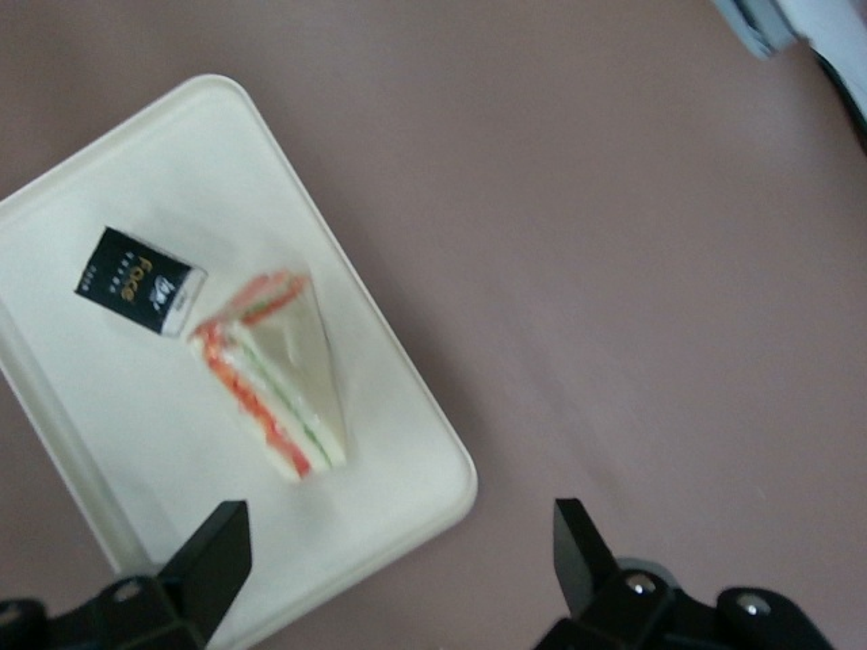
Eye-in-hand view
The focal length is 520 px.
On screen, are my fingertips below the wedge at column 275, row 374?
Yes.
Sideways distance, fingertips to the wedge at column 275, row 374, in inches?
Left 3.5 in.
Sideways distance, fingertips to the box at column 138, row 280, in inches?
Left 8.0 in.
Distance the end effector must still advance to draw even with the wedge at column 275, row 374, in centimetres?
Around 15.6 cm.
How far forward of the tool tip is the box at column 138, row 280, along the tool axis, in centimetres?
Around 22.0 cm.
